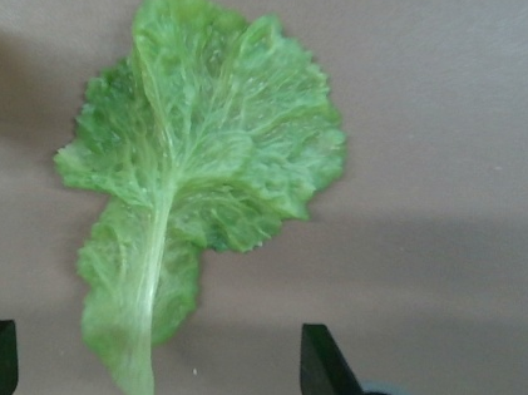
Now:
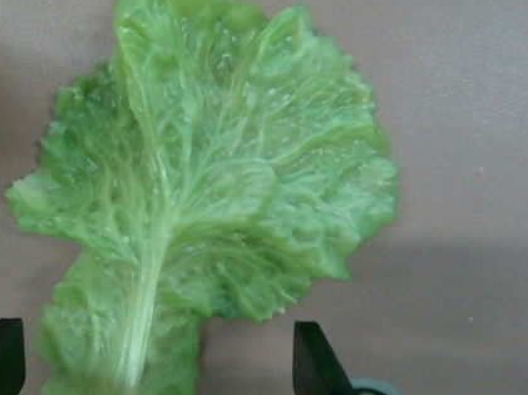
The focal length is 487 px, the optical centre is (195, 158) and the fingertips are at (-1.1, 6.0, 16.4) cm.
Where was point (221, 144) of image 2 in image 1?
[212, 120]
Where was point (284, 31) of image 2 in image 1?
[259, 34]
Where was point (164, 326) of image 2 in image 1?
[172, 253]
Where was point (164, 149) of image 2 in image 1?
[171, 124]
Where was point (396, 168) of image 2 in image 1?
[345, 136]
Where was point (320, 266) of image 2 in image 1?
[285, 208]
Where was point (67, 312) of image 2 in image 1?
[101, 245]
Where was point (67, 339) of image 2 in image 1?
[102, 263]
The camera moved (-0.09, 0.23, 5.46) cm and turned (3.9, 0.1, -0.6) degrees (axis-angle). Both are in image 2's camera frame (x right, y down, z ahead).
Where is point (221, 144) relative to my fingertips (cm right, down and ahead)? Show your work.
Match in image 1: (212, 120)
Lens distortion: small, but the point shifts too little to triangulate reliably
Depth: about 15.3 cm
Right of the camera = (x - centre x) * depth / focal length = (221 - 195) * 15.3 / 487 = 0.8 cm
Down from the camera = (y - centre y) * depth / focal length = (144 - 158) * 15.3 / 487 = -0.4 cm
From the fingertips = (right, down, depth) - fingertips = (0.8, -0.4, 15.3) - (-1.1, 6.0, 16.4) = (1.9, -6.4, -1.1) cm
Between the fingers? no
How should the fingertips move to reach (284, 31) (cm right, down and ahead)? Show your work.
Match in image 1: (259, 34)
Lens distortion: small
With the camera's turn undone = (259, 34) rotated by (-3.9, -0.1, 0.6) degrees = (258, 69)
Parallax in y = 69 - 31 = 38 px
Pixels from centre = 69 - 158 = -89 px
Depth = (focal length * move down - pixels from centre * move ahead) / parallax = (487 * 0.23 - (-89) * 5.46) / 38 = (112.01 - (-485.94)) / 38 = 597.95 / 38 = 15.7 cm
Right of the camera = (x - centre x) * depth / focal length = (284 - 195) * 15.7 / 487 = 2.9 cm
Down from the camera = (y - centre y) * depth / focal length = (31 - 158) * 15.7 / 487 = -4.1 cm
From the fingertips = (right, down, depth) - fingertips = (2.9, -4.1, 15.7) - (-1.1, 6.0, 16.4) = (4.0, -10.1, -0.7) cm
Between the fingers? no
